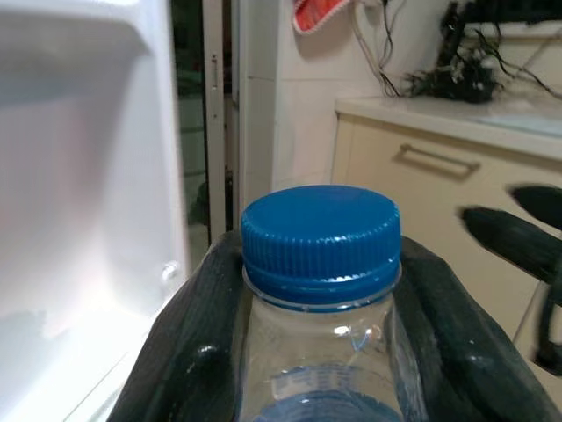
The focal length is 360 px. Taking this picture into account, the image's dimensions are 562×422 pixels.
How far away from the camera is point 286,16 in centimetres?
79.9

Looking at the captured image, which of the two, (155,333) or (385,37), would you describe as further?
(385,37)

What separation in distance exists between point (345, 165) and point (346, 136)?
8.5 centimetres

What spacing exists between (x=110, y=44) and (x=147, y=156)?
0.221ft

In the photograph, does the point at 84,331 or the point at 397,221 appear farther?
the point at 84,331

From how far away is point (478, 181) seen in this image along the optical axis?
77.3 centimetres

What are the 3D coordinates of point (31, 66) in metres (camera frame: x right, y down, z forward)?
(-0.128, -0.074, 0.178)

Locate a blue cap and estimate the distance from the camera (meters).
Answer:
[321, 233], 0.061 meters

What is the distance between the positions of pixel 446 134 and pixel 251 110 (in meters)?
0.488

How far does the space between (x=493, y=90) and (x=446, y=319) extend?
1.291 metres

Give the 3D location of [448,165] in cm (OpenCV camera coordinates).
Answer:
(38.1, -10.7, 81.5)

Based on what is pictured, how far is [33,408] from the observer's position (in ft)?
0.682

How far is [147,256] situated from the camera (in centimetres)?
26.0

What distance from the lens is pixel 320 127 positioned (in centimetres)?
100.3

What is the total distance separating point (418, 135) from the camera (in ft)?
2.796

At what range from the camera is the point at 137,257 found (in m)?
0.260

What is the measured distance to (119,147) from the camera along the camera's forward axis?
228 millimetres

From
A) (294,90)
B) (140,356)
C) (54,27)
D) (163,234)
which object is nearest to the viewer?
(140,356)
